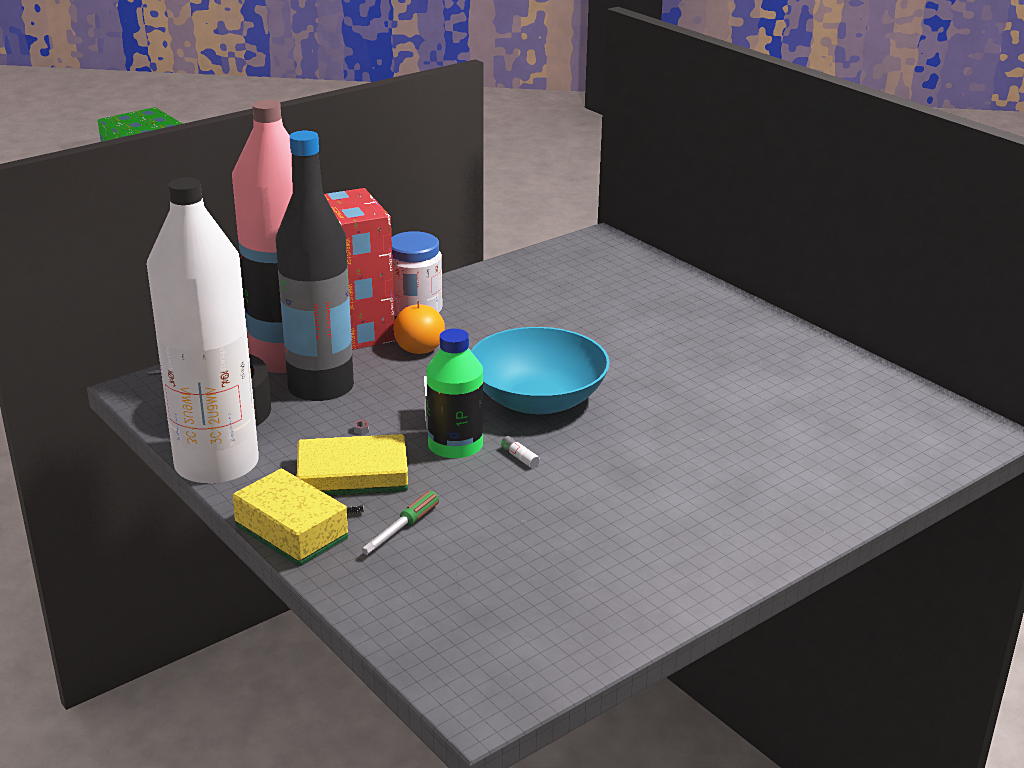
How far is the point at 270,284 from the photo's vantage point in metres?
1.559

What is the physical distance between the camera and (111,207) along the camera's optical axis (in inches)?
73.22

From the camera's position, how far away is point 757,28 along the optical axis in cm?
463.6

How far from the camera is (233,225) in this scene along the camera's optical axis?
6.532ft

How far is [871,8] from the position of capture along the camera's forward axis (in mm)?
4562

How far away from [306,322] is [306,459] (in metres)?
0.177

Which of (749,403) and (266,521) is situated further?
(749,403)

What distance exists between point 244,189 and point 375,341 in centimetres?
26.3

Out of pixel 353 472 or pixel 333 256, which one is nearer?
pixel 353 472

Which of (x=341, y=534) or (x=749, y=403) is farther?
(x=749, y=403)

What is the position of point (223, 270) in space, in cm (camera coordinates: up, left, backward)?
(10.8, 27.5, -131.6)

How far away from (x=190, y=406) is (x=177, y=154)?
0.632 metres

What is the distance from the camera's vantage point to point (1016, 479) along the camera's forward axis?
1560 mm

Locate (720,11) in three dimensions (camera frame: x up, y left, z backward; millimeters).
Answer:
(1248, -699, -4622)

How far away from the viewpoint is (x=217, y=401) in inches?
54.05

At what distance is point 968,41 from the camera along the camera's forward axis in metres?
4.579

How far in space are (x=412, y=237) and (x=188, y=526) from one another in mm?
712
